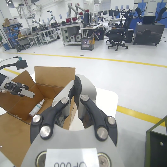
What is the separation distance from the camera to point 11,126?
0.894 ft

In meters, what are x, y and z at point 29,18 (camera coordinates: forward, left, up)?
(3.773, 3.209, 3.872)

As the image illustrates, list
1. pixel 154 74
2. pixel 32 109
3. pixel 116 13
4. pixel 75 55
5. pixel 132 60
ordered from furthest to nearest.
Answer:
1. pixel 116 13
2. pixel 75 55
3. pixel 132 60
4. pixel 154 74
5. pixel 32 109

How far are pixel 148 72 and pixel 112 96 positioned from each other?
1.679 meters

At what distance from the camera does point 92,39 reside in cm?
266.1

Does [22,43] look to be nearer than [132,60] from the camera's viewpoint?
No

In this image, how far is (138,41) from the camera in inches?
111.24

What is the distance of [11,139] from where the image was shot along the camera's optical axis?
225mm

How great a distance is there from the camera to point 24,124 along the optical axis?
0.950 feet

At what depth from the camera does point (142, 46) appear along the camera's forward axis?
8.837ft

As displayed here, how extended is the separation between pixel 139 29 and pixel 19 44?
19.328 ft

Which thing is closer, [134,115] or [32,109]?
[32,109]

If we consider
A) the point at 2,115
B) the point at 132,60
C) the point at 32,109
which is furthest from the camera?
the point at 132,60

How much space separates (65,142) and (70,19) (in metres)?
4.280

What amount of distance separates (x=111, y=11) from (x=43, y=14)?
4197 mm

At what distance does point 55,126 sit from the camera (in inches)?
2.43

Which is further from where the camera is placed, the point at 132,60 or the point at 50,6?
the point at 50,6

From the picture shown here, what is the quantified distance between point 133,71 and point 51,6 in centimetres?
595.8

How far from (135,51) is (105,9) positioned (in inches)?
158.08

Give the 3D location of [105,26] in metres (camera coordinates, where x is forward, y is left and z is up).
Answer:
(3.787, -1.137, 2.941)

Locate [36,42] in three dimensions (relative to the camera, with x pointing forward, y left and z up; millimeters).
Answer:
(4098, 2825, 2427)

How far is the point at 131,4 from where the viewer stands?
4.007m

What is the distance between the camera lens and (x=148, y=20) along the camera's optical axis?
8.488 ft
